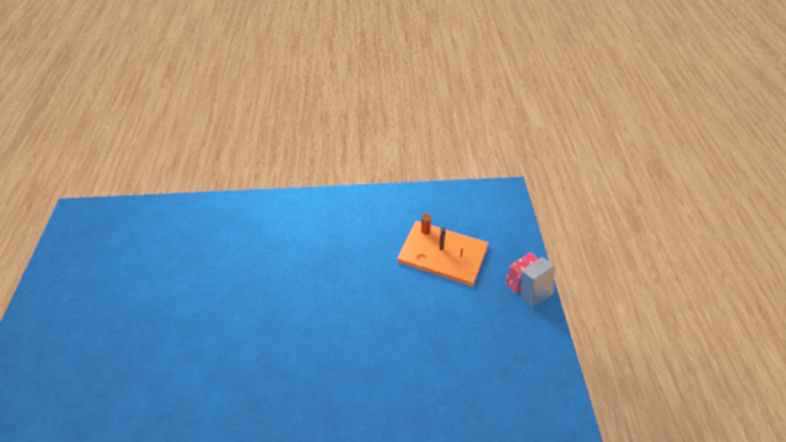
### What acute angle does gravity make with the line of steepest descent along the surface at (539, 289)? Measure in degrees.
13

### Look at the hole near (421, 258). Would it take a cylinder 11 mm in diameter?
yes

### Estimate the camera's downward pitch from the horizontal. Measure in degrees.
50

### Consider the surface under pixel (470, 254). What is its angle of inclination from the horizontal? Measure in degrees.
0

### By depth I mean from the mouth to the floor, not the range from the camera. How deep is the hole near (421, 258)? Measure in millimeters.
6

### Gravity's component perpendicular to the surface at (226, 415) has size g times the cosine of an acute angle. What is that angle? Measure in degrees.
0

